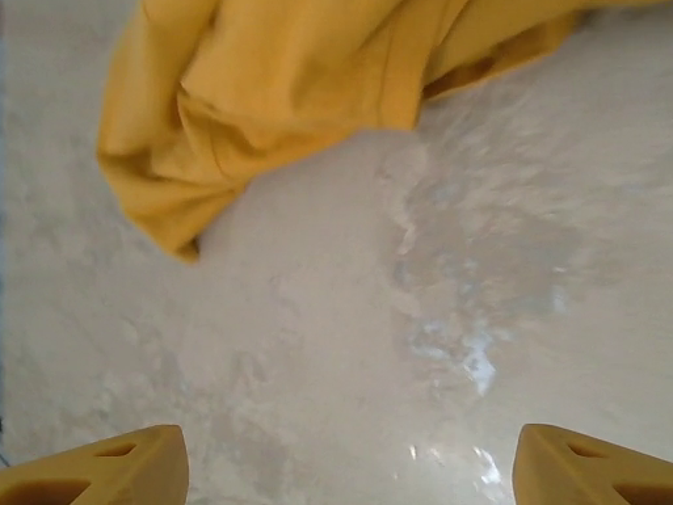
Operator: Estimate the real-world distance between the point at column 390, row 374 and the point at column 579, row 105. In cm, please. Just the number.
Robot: 14.0
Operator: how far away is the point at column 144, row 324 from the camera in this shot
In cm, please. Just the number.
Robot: 38.1
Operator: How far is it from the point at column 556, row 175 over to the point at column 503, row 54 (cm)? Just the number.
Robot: 4.8
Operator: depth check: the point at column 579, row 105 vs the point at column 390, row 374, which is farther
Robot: point at column 390, row 374
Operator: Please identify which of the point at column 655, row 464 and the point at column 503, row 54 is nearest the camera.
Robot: point at column 655, row 464
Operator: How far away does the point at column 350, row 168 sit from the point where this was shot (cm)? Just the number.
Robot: 25.1
